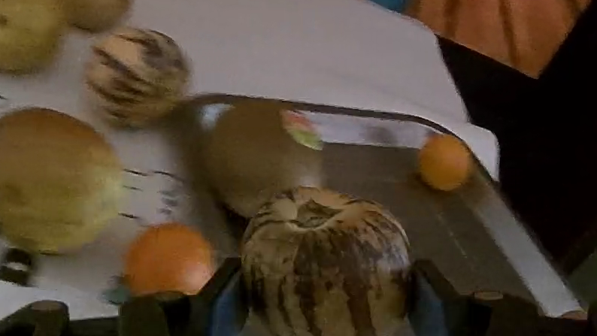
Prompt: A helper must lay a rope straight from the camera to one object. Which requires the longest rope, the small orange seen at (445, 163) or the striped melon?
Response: The small orange

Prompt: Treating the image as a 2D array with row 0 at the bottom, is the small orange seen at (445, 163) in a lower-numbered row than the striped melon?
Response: No

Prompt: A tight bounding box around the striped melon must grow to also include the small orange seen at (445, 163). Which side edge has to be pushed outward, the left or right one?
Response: Right

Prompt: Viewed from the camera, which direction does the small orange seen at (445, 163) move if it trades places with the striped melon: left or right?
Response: Left

